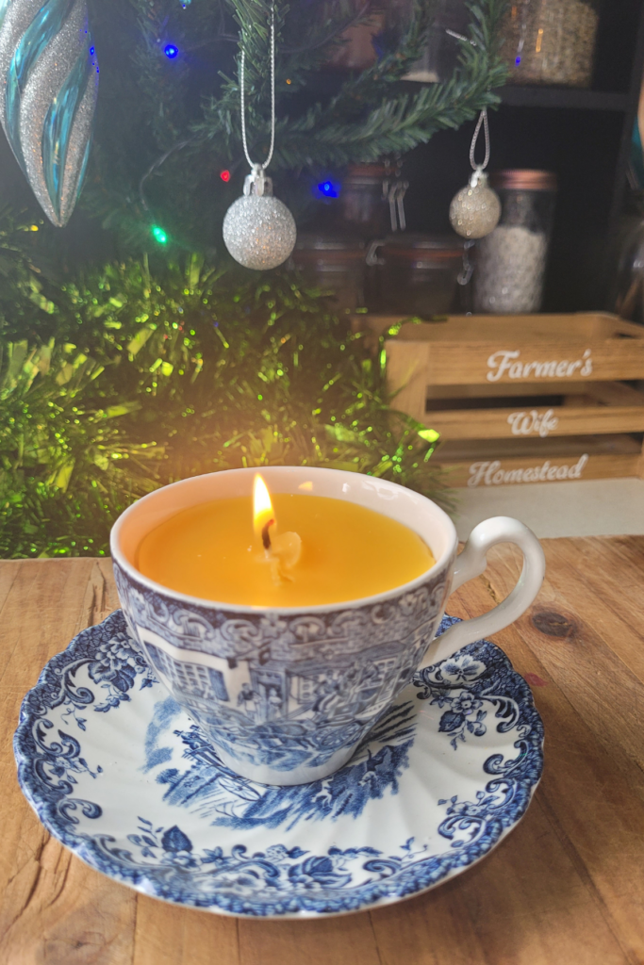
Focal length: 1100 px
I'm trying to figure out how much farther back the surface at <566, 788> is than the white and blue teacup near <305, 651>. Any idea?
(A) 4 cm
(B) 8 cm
A
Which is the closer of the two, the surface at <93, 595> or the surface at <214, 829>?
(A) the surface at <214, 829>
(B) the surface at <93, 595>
A
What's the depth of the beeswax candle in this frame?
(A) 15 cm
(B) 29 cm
B
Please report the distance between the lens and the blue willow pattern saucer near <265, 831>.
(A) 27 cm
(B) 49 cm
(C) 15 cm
A
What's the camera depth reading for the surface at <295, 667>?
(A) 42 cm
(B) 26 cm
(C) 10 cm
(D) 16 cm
B
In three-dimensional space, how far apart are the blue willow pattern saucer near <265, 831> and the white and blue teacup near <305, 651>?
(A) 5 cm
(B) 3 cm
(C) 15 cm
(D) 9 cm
A
